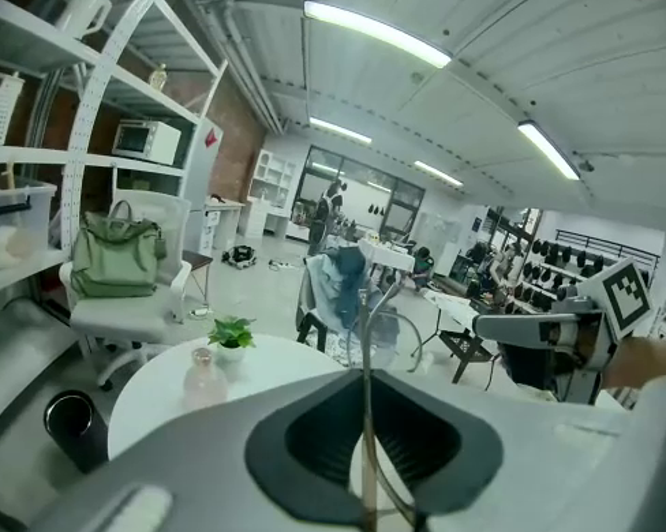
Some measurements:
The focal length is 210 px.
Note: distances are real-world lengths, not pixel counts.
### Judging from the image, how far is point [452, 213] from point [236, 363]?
~5.209 m.

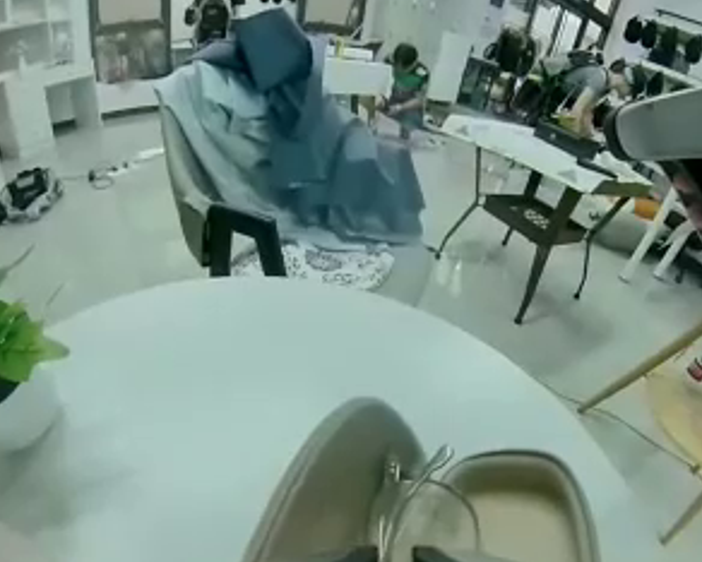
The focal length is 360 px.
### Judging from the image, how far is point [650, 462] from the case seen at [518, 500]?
~1.345 m.

